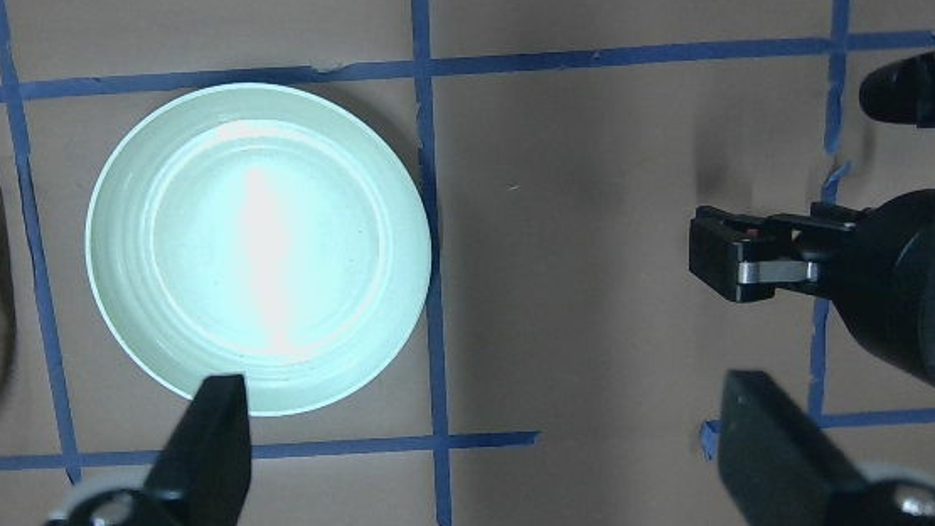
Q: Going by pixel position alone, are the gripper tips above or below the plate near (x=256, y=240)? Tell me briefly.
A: In the camera image, the gripper tips are below the plate near (x=256, y=240).
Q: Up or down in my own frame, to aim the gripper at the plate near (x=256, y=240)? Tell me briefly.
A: It's down.
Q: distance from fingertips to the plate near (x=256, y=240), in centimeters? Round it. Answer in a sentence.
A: From the fingertips, the distance to the plate comes to 33cm.
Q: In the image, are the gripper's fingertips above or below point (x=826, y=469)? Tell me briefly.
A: In the image, the gripper's fingertips are above point (x=826, y=469).
